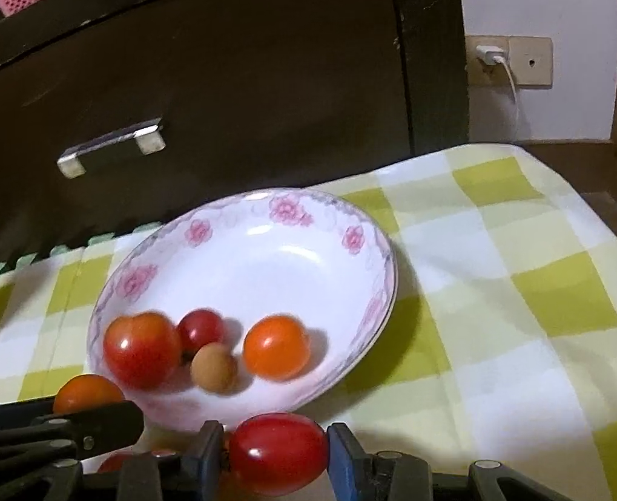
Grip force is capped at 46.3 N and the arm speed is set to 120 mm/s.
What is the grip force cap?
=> 46.3 N
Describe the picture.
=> A black gripper is in front of a white, flower-patterned dish of small round red, orange and brown items, on a green-and-white checked cloth beside a dark cabinet.
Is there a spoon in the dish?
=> No, there isn't.
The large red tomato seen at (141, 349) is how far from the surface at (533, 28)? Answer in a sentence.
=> The distance separating the surface at (533, 28) and the large red tomato seen at (141, 349) is roughly 77.3 cm.
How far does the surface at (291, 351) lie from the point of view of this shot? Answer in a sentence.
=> From the viewpoint of this photo, the surface at (291, 351) is 21.4 cm away.
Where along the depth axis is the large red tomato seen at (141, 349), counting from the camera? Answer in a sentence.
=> The large red tomato seen at (141, 349) is at a depth of 21.0 cm.
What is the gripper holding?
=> It is holding a shiny red, oval, tomato-like item between its black fingers.
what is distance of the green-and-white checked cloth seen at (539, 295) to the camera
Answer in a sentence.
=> The green-and-white checked cloth seen at (539, 295) appears at a camera distance of 24.0 cm.
